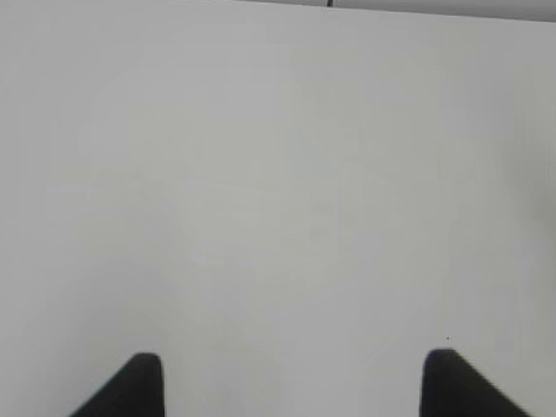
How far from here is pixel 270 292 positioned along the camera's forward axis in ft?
1.41

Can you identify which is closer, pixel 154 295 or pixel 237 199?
pixel 154 295

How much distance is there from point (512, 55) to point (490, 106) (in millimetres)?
107

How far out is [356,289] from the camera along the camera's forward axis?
438 mm

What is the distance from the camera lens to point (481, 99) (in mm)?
615

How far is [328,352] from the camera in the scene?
1.311ft

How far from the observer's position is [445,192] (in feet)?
1.70

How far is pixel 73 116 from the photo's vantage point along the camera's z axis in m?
0.54

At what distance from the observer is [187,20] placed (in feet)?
2.19

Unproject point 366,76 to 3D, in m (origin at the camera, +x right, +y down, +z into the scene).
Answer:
(0.092, -0.137, 0.626)

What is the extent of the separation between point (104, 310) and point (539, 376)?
296 millimetres

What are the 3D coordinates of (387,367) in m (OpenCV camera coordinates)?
(0.072, 0.106, 0.396)

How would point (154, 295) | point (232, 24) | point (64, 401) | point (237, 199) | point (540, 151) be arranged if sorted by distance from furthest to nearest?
point (232, 24)
point (540, 151)
point (237, 199)
point (154, 295)
point (64, 401)

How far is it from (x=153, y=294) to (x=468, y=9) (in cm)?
54.6

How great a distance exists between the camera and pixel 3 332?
389mm

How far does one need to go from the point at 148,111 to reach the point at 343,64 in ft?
0.71

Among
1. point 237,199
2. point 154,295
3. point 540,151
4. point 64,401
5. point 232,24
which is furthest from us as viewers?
point 232,24

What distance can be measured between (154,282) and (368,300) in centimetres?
15.4

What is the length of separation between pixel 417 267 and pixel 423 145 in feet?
0.48

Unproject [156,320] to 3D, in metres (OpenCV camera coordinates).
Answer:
(-0.082, 0.075, 0.405)

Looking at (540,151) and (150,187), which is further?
(540,151)

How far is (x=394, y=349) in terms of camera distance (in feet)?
1.33
